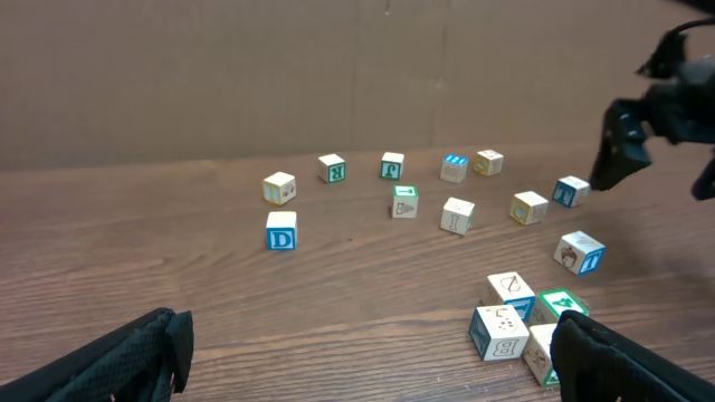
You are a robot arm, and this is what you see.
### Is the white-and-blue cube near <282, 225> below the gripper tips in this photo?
No.

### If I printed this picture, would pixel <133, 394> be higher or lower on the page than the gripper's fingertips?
Lower.

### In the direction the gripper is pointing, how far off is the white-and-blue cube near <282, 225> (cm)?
25.8 centimetres.

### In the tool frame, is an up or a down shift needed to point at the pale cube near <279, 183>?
Down.

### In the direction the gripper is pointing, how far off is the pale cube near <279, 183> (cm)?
35.0 centimetres.

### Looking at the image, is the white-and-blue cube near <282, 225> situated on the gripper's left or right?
Left.

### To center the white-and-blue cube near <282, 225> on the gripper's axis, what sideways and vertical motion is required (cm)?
Left: 8.0 centimetres / down: 11.5 centimetres.

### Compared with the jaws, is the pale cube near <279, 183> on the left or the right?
Left.

